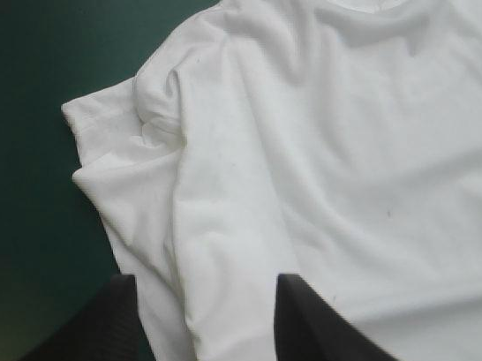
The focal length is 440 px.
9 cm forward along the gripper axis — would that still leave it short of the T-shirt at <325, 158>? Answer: Yes
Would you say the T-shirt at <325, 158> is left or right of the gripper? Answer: Horizontally, the T-shirt at <325, 158> is offset from the gripper to the right.
